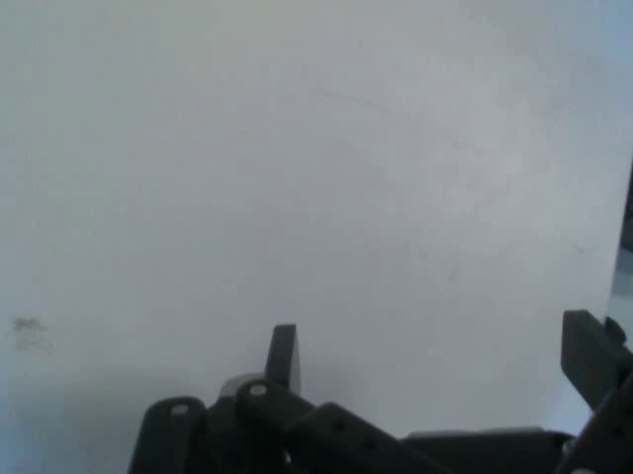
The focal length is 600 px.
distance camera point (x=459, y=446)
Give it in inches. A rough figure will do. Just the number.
4

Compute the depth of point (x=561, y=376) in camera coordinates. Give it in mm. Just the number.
340

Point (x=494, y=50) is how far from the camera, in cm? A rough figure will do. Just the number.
34

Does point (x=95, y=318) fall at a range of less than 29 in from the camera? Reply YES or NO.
YES

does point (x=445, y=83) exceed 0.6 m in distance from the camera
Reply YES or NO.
NO

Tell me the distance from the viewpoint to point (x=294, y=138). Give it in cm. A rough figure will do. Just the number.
33

